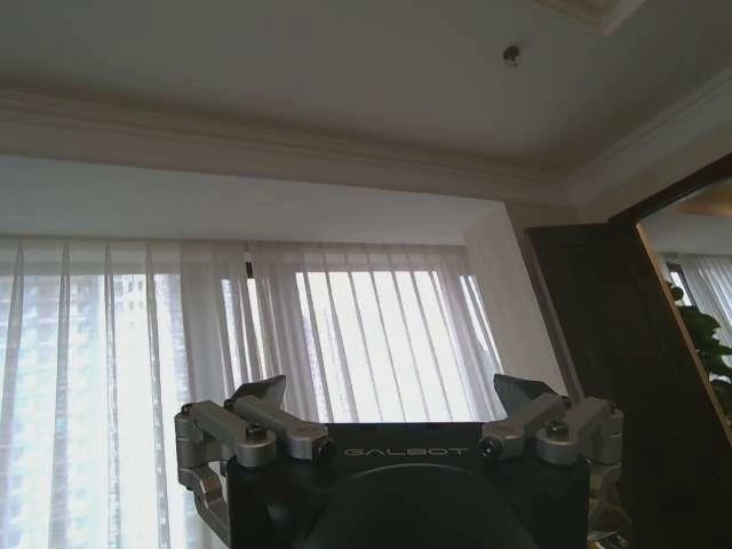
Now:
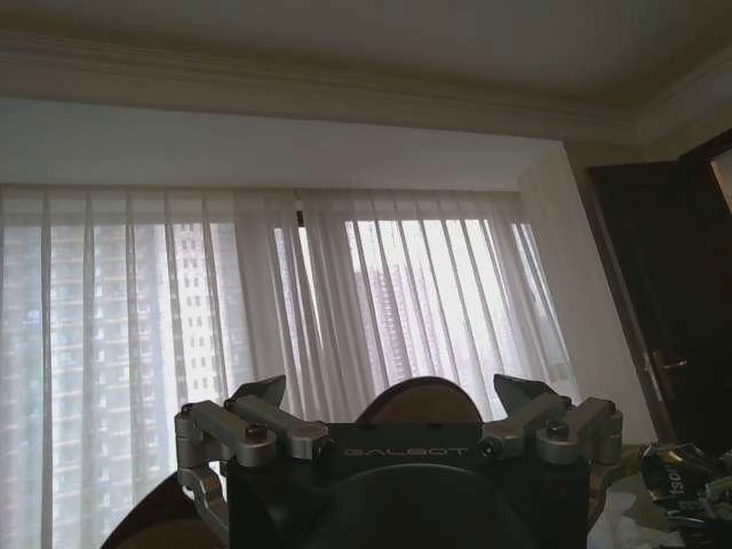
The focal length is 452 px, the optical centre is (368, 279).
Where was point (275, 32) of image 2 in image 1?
[226, 92]
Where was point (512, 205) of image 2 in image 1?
[460, 258]
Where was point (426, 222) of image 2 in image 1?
[376, 274]
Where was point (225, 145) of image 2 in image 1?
[173, 197]
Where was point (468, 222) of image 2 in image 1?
[417, 274]
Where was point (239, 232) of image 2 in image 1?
[185, 282]
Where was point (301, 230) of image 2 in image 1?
[250, 281]
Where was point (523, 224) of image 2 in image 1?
[470, 277]
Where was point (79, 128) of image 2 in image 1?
[14, 177]
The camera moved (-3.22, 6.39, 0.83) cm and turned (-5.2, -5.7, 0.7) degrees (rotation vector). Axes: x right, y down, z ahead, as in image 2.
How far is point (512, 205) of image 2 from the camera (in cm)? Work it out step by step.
Match in image 1: (460, 258)
Lens distortion: small
With the camera's turn undone = (460, 258) rotated by (5.2, 5.7, -0.7) degrees = (508, 214)
Disparity in y = 214 - 205 = 9 px, too small to triangulate
Estimated depth ≈ 350.5 cm
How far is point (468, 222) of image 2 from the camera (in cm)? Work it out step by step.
Match in image 1: (417, 274)
Lens distortion: small
With the camera's turn undone = (417, 274) rotated by (5.2, 5.7, -0.7) degrees = (463, 231)
Disparity in y = 231 - 222 = 9 px, too small to triangulate
Estimated depth ≈ 328.0 cm
